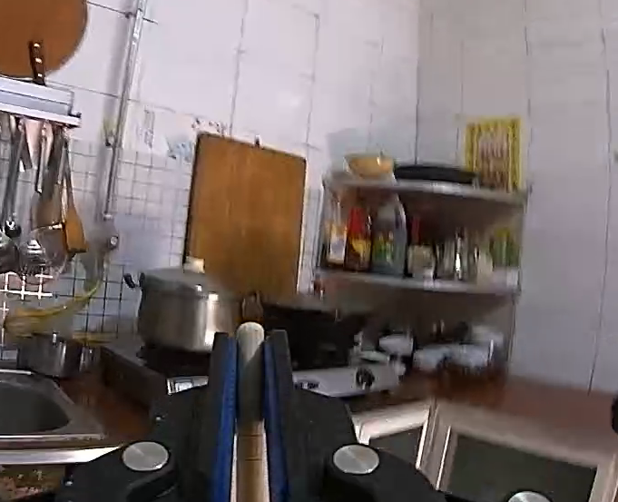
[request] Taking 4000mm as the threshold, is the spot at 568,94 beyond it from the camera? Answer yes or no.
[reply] no
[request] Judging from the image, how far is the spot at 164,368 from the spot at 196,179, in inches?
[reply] 26.4in
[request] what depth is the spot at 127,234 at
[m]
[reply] 1.478m
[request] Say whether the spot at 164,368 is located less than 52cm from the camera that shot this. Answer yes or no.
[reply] no
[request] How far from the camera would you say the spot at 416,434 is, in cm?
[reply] 149.4cm
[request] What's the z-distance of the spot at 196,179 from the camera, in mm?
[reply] 1623mm
